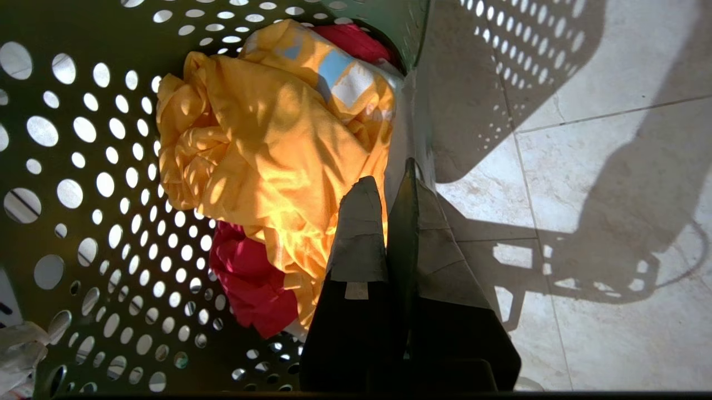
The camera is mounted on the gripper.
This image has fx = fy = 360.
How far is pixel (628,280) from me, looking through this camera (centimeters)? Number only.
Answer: 57.4
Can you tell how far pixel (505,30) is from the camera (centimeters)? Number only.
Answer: 43.5
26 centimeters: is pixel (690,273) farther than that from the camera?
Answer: Yep
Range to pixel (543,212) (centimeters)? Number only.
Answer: 56.4
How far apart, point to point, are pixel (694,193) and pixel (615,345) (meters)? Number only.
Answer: 0.358
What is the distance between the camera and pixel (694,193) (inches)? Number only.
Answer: 17.9
